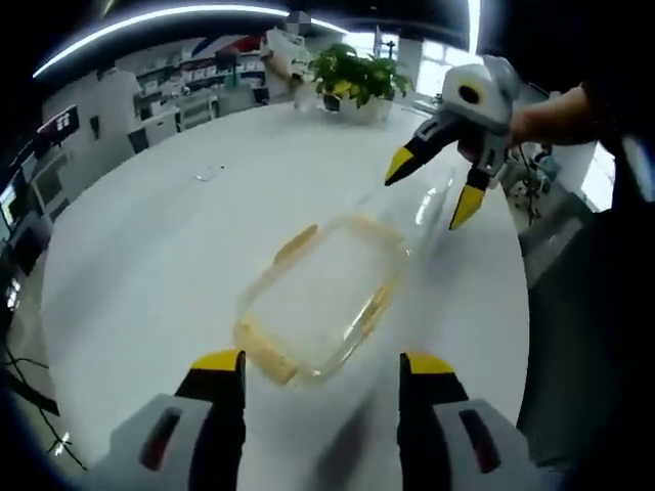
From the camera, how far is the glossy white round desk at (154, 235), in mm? 245 mm
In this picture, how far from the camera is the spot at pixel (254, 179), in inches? 13.7 in
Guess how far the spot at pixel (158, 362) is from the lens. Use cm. 13.6 cm
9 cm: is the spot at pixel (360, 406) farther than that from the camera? yes
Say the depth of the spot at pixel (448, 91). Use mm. 154 mm
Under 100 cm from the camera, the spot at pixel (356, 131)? yes
